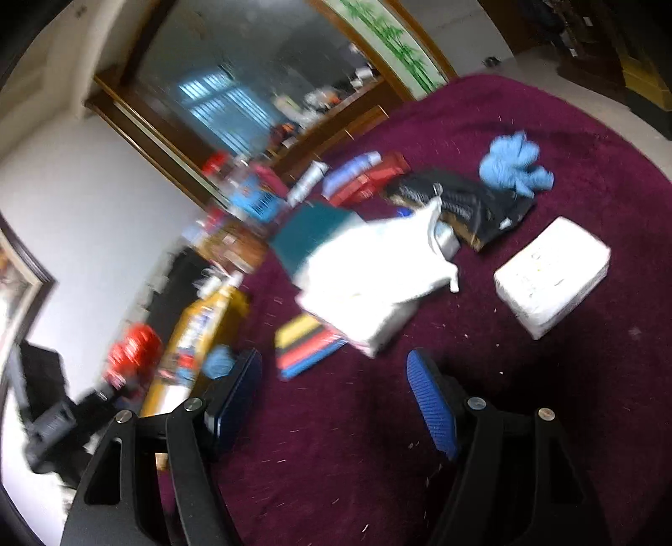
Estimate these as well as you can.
the spot at (363, 192) camera range (millimeters): 352
camera depth of the spot at (208, 150) (millimeters): 1460
distance camera to the spot at (279, 364) (millimeters): 251
the spot at (116, 272) depth (from camera) (millimeters): 1231
3D distance between the spot at (208, 150) and the spot at (116, 272) (millimeters): 1030
estimated 3D distance, the spot at (363, 192) to the spot at (431, 385) (millimeters): 316
